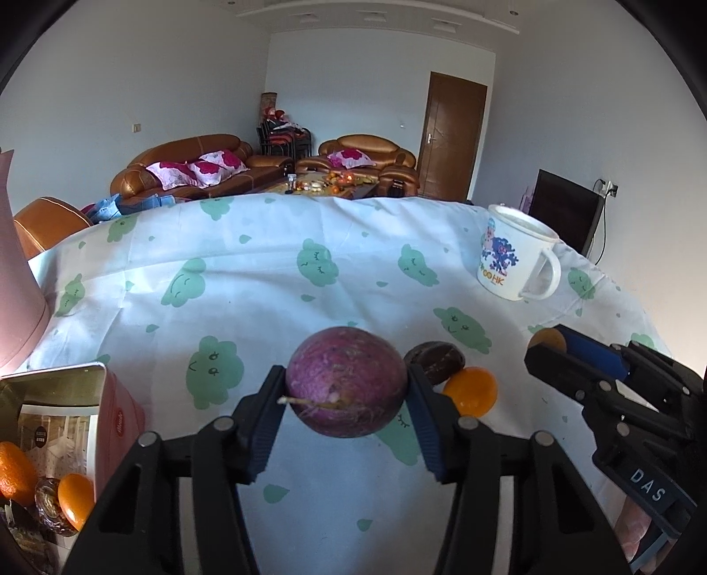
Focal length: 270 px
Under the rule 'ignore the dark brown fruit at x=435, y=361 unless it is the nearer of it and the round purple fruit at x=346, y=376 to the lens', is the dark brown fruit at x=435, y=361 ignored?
Yes.
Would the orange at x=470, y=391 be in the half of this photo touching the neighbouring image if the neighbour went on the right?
Yes.
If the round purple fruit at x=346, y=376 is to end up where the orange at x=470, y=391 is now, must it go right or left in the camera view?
Right.
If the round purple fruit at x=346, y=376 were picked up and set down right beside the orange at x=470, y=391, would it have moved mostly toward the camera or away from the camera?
Away from the camera.
